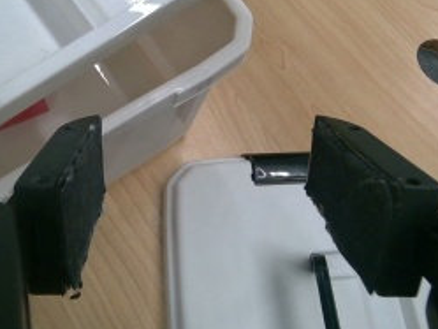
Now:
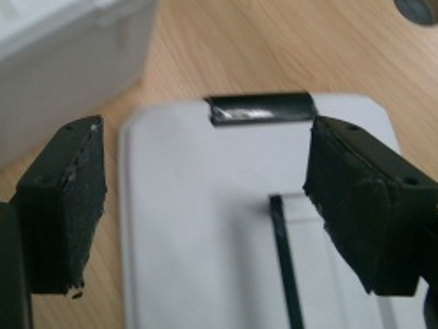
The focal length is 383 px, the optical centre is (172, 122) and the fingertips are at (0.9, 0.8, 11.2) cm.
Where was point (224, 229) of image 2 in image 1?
[265, 284]
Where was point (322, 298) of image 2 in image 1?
out of view
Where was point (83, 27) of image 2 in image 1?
[161, 109]
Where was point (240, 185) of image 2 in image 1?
[280, 242]
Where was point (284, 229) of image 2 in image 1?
[328, 285]
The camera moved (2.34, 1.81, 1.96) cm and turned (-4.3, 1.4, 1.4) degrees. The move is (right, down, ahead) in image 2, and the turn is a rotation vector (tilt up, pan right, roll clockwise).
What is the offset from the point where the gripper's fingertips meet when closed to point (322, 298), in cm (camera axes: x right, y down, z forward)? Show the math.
Same point in image 1: out of view, so can't triangulate
Estimated depth ≈ 21.0 cm
Right of the camera = (x − centre x) × depth ÷ focal length = (322 − 172) × 21.0 ÷ 383 = 8.2 cm
Down from the camera = (y − centre y) × depth ÷ focal length = (298 − 122) × 21.0 ÷ 383 = 9.7 cm
Offset = (right, down, depth) − fingertips = (8.2, 9.7, 21.0) − (0.9, 0.8, 11.2) = (7.3, 8.9, 9.8) cm
Would the fingertips close on that exact spot? no
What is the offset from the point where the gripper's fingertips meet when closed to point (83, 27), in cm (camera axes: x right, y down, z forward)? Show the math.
Same point in image 1: (161, 109)
Lens distortion: small
With the camera's turn undone = (161, 109) rotated by (4.3, -1.4, -1.4) degrees = (151, 80)
Parallax in x = 151 − 83 = 68 px
Pixels from centre = 151 − 172 = -21 px
Depth = (focal length × move right − pixels from centre × move ahead) ÷ parallax = (383 × 2.34 − (-21) × 1.96) ÷ 68 = (896.22 − (-41.16)) ÷ 68 = 937.38 ÷ 68 = 13.8 cm
Right of the camera = (x − centre x) × depth ÷ focal length = (83 − 172) × 13.8 ÷ 383 = -3.2 cm
Down from the camera = (y − centre y) × depth ÷ focal length = (27 − 122) × 13.8 ÷ 383 = -3.4 cm
Offset = (right, down, depth) − fingertips = (-3.2, -3.4, 13.8) − (0.9, 0.8, 11.2) = (-4.1, -4.2, 2.6) cm
Would the fingertips close on that exact spot? no
